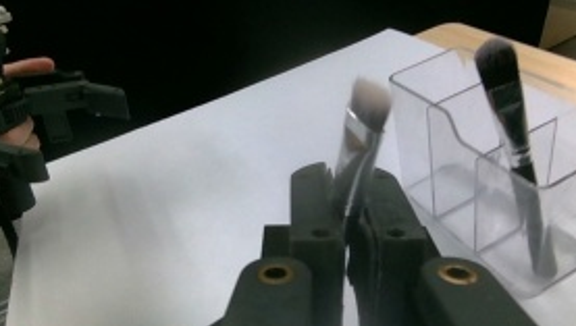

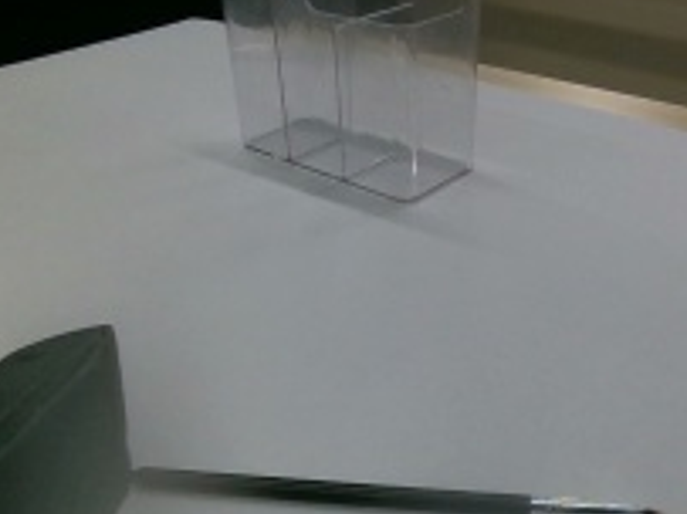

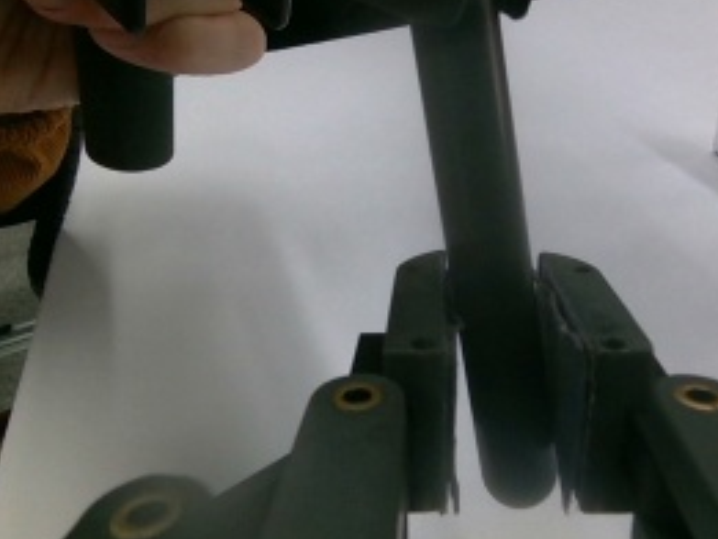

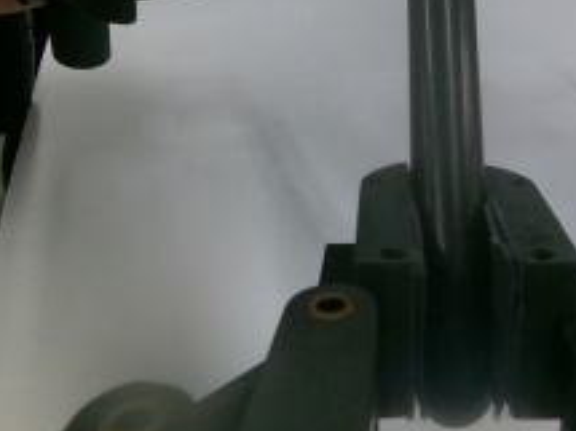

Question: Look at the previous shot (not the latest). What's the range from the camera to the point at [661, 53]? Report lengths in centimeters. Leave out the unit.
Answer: 37.3

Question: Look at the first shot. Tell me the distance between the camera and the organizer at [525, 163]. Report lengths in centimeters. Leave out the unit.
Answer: 24.0

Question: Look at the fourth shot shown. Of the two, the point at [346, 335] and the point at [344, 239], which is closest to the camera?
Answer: point at [346, 335]

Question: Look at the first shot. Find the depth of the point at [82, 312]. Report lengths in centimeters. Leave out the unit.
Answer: 33.4

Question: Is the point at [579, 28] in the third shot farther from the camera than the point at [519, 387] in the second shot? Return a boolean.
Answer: True

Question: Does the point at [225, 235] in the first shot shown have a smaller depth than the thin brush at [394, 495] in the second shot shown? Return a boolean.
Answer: False

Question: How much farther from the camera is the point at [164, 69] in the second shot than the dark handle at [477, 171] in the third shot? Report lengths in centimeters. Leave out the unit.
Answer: 50.5

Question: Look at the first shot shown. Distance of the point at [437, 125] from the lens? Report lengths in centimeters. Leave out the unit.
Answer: 26.5

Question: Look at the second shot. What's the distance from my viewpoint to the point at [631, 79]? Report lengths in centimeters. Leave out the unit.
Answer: 150.4

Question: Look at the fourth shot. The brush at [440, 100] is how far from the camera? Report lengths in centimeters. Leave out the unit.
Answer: 8.2

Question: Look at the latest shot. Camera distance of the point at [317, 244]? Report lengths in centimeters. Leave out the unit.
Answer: 24.2

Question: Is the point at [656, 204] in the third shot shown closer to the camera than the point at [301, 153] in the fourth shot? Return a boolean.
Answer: True

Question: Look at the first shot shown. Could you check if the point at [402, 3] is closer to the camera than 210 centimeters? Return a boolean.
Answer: True

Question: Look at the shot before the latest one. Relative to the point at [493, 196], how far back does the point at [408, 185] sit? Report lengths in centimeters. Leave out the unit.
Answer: 22.2

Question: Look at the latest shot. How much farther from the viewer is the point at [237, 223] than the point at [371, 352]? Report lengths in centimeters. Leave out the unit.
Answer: 20.1

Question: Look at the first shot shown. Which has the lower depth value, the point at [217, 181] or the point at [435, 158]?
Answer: point at [435, 158]

